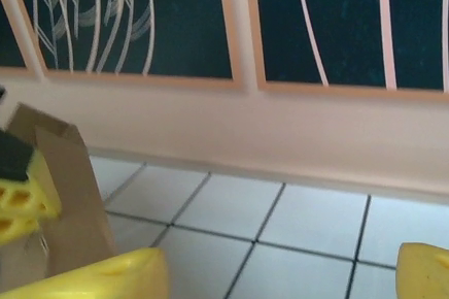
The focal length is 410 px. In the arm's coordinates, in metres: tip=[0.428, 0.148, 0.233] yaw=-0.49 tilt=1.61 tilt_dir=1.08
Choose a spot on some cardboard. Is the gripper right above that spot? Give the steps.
Cardboard: at (71, 175)
Where the gripper would land: below the image
Gap right in the image ~ -0.161 m
Gap up in the image ~ 0.189 m
Image right, in the arm's axes = (cos(yaw), sin(yaw)) = (cos(-0.49), sin(-0.49)) = (0.882, -0.471)
Image up, in the arm's axes = (-sin(yaw), cos(yaw)) = (0.471, 0.882)
Move = gap right * image right + gap up * image up = -0.161 * (0.882, -0.471) + 0.189 * (0.471, 0.882) = (-0.053, 0.243) m
New position = tip + move = (0.428, 0.148) + (-0.053, 0.243) = (0.375, 0.391) m
Distance to move = sqrt((-0.053)**2 + 0.243**2) = 0.249 m
Lined up (within 0.02 m)? 0.249 >= 0.02, so no
